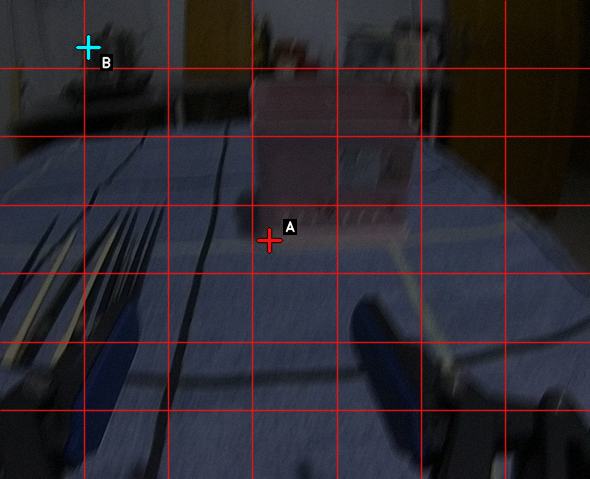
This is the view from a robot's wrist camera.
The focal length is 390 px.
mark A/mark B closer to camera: mark A
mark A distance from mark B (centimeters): 143
